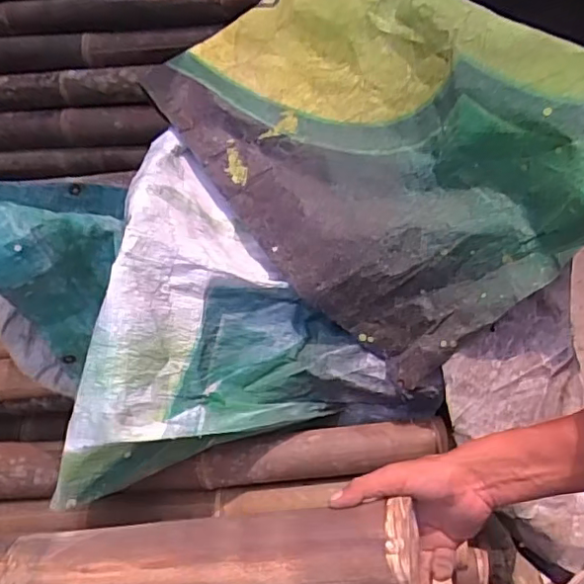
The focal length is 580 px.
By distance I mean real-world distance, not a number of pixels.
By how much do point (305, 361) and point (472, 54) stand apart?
515 mm

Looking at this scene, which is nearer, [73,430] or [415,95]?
[73,430]

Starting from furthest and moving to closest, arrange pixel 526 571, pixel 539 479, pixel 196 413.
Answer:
pixel 526 571, pixel 196 413, pixel 539 479

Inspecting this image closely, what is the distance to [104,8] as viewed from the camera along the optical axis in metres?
1.321

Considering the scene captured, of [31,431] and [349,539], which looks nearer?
[349,539]

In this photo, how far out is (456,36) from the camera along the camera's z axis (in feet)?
2.793

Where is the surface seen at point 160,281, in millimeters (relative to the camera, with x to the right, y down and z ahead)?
(-177, -14, 796)

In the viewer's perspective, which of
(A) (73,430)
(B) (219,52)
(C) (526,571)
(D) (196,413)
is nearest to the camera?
(A) (73,430)

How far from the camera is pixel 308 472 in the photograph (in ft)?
2.952

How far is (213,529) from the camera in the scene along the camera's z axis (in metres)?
0.521

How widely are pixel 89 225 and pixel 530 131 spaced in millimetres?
568

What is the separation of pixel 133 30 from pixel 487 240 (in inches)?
39.48

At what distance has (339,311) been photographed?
2.970 feet

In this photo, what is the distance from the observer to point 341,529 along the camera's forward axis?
0.496 m

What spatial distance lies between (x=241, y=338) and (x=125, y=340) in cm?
19.8

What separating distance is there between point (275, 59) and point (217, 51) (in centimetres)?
11.0

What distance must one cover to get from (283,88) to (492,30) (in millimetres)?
382

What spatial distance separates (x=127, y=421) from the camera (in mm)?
745

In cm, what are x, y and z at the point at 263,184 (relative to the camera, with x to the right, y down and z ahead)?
(-4.7, -18.0, 98.0)

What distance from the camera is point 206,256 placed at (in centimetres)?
83.2

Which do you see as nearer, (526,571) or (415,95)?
(415,95)

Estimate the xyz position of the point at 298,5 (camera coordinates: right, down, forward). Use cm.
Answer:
(1.4, -52.2, 107.4)

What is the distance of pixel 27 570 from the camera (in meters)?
0.543
